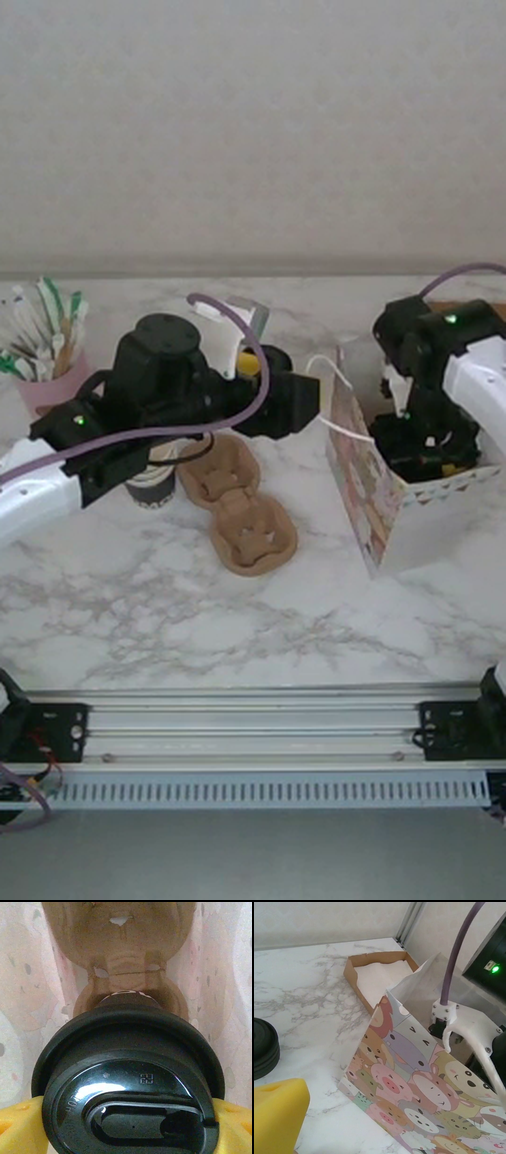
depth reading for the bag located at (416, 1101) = 9.8 inches
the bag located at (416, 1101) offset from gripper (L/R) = right by 0.2 inches
